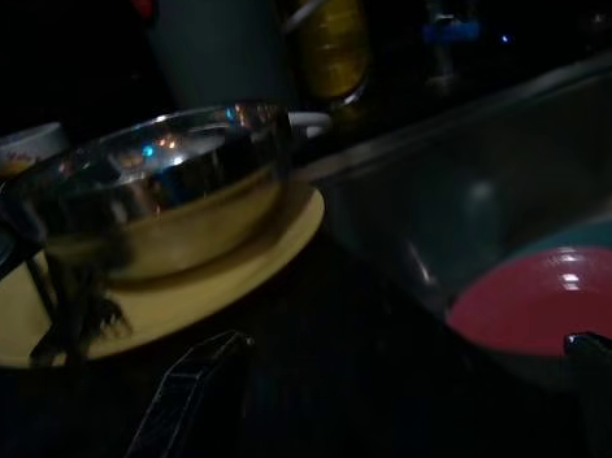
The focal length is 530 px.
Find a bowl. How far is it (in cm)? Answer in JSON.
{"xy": [169, 192], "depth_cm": 26.3}
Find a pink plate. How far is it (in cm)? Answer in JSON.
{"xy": [533, 300], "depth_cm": 44.1}
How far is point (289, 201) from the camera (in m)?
0.341
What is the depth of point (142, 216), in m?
0.265
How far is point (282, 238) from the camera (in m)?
0.317
